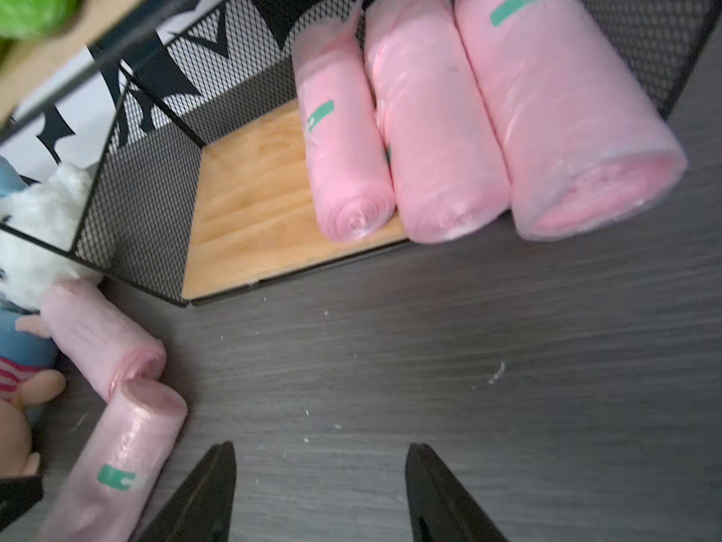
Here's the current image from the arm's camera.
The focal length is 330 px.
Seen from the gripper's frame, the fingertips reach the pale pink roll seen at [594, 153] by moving 3.7 in right, 2.8 in up and 2.4 in forward.
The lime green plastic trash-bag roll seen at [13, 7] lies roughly 5.6 in from the fingertips.
